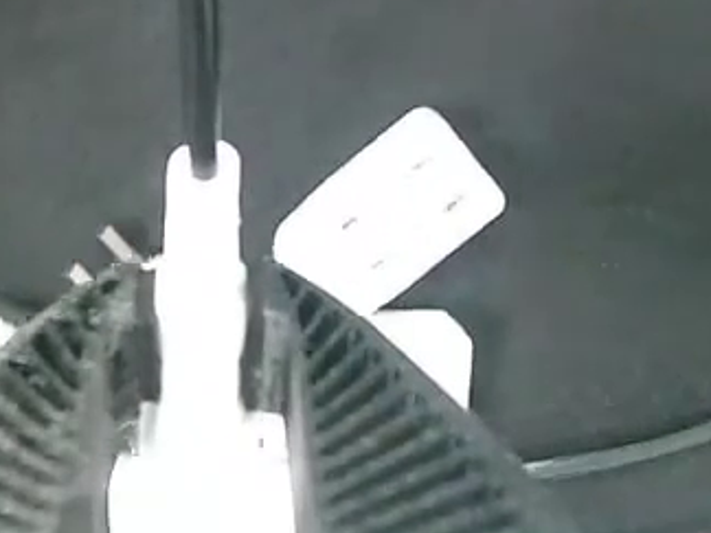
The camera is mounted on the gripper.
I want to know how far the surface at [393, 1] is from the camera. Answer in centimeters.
The depth is 24.0 cm.
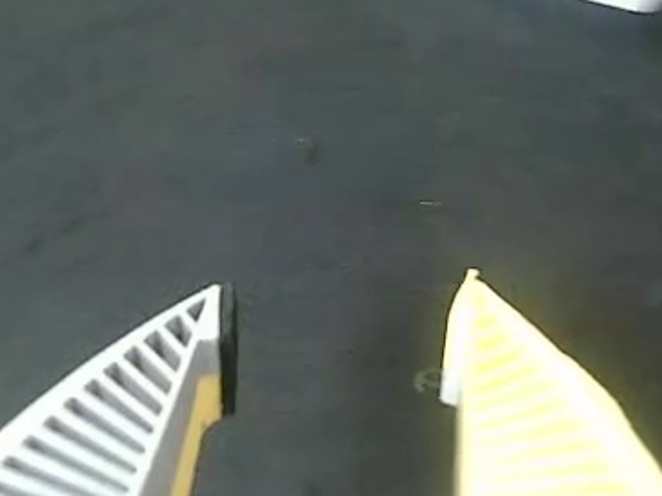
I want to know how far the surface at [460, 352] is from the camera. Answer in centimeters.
The depth is 11.9 cm.
